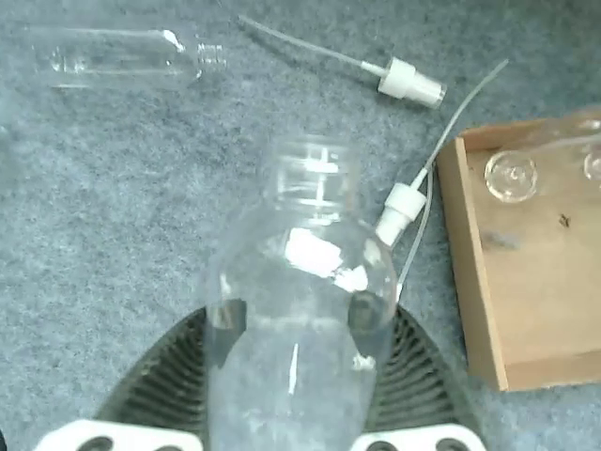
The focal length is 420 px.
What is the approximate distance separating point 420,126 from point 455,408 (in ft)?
0.787

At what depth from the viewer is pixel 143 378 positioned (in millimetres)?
86

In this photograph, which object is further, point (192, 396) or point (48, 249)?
point (48, 249)

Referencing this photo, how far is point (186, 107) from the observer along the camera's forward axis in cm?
29.0

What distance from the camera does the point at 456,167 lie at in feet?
0.837

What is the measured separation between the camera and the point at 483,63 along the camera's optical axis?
11.85 inches

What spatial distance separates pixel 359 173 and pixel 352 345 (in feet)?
0.644

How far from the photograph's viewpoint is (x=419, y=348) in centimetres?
10.2

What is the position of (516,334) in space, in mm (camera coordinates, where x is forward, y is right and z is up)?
(282, 136, -71)

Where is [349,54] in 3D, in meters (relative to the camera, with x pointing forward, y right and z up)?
(0.299, 0.027, 0.120)

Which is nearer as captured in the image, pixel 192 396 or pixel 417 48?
pixel 192 396

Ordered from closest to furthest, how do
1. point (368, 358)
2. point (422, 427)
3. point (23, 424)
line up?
point (422, 427) < point (368, 358) < point (23, 424)

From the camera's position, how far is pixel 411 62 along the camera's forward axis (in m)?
0.299

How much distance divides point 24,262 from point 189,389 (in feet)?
0.797

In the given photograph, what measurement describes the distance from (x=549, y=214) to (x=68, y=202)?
1.061 feet

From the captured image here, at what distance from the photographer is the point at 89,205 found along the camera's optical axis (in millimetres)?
281

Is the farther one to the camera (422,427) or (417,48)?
(417,48)

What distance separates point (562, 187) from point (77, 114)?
33.4 centimetres

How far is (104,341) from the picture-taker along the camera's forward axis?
0.896ft

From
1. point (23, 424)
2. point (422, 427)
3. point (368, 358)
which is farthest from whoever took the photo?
point (23, 424)

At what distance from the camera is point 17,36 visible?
0.954 ft

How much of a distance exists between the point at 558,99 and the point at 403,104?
111 millimetres

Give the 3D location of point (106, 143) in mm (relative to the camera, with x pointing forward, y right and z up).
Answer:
(285, -138, 56)
